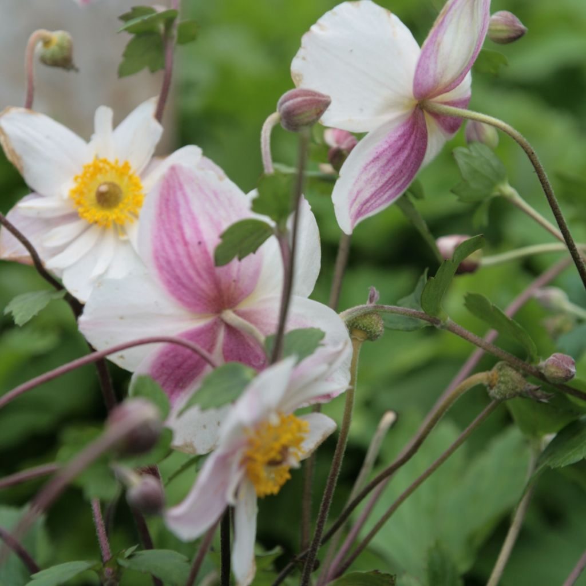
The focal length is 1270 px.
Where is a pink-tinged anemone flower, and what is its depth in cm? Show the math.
Pixel: (204, 287)
Edge pixels: (87, 306), (319, 268)
Span in pixels = sqrt((319 - 87)**2 + (306 - 268)**2) = 235 px
Physical span ~ 6.1 cm
Depth = focal length * physical span / span in pixels = 1270 * 6.1 / 235 = 33.0 cm
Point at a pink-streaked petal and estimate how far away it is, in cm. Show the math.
Pixel: (196, 240)
Edge pixels: (174, 166), (217, 313)
Span in pixels = sqrt((217 - 174)**2 + (313 - 166)**2) = 153 px
Physical span ~ 3.9 cm
Depth = focal length * physical span / span in pixels = 1270 * 3.9 / 153 = 32.4 cm
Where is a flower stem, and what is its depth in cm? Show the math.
Pixel: (290, 249)
Edge pixels: (276, 360), (304, 130)
Span in pixels = sqrt((304 - 276)**2 + (360 - 130)**2) = 232 px
Physical span ~ 5.3 cm
Depth = focal length * physical span / span in pixels = 1270 * 5.3 / 232 = 29.0 cm
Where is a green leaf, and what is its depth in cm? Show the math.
Pixel: (446, 277)
Edge pixels: (424, 311), (479, 234)
Span in pixels = sqrt((479 - 424)**2 + (311 - 234)**2) = 95 px
Physical span ~ 2.6 cm
Depth = focal length * physical span / span in pixels = 1270 * 2.6 / 95 = 34.8 cm
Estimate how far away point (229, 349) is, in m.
0.34
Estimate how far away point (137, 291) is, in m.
0.33
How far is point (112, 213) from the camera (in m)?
0.39
